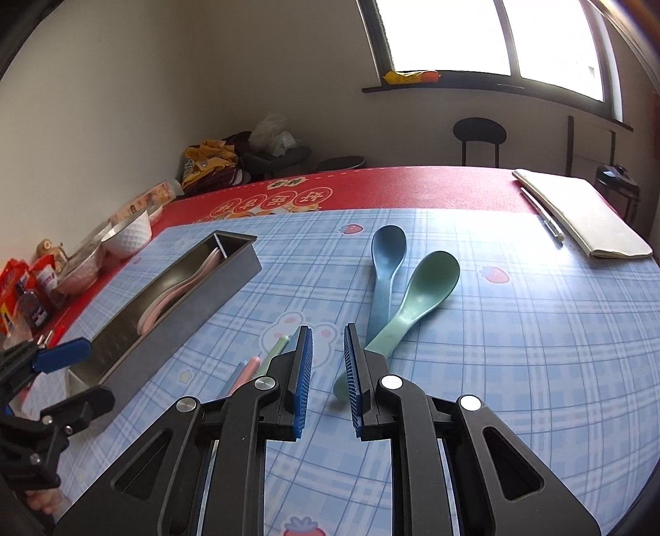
Question: Length of the straight line joining the point at (336, 211) and the point at (206, 190) in cm?
Answer: 69.9 cm

Question: Depth reading at the point at (206, 190) in cm?
Answer: 84.4 cm

Question: What depth does the camera see the point at (288, 463) at in cm?
Answer: 12.2 cm

